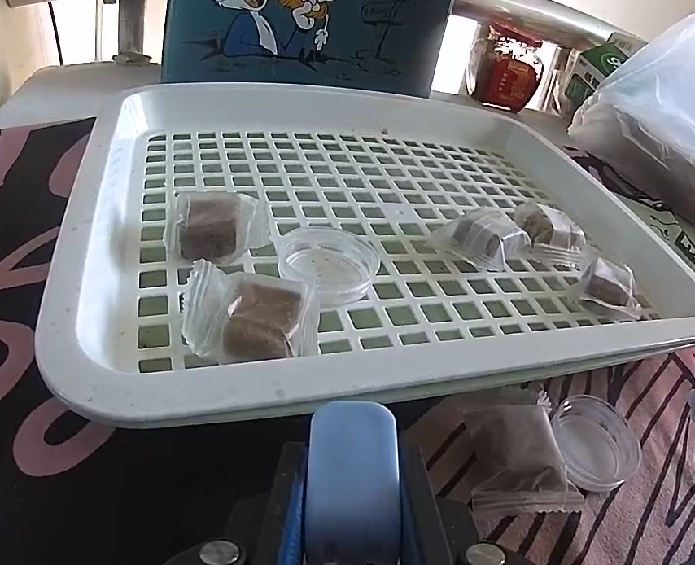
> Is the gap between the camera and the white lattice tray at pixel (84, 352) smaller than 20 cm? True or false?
True
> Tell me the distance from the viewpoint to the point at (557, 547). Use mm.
Roughly 140 mm.
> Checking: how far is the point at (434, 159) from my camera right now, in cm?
The depth is 34 cm.
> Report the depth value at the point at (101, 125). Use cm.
It's about 24 cm away.
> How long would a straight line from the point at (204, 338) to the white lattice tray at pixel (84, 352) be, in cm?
Estimated: 4 cm.
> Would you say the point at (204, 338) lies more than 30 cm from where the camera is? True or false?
False
